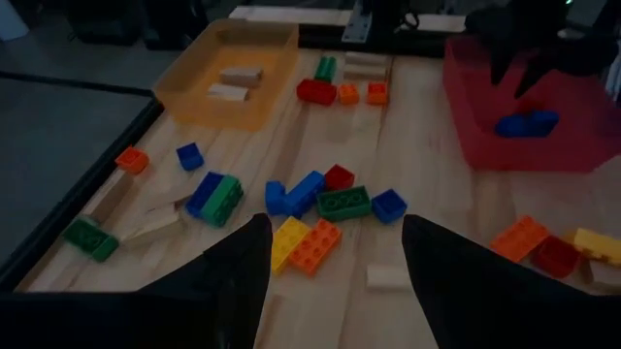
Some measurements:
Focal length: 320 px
how far pixel 401,87 from pixel 74,208
(Unit: meters) Roughly is fine. Digits only.

0.55

Give the range difference of pixel 200,176 relative to pixel 520,226. (Unit: meters) Roughly is fine. Digits only.

0.11

So how far away from us is pixel 401,87 in this picture, in meters? Roughly is fine. Digits only.

0.56

What depth would a depth sensor at the camera report for pixel 442,154, in meters? Roughly is fine. Digits only.

0.46

At what distance from the camera does pixel 513,33 appear, in meters? Roughly is fine. Digits only.

0.38

Roughly how far is pixel 520,226 from pixel 442,154 in the actual scene, in meters? Roughly is fine. Digits only.

0.14

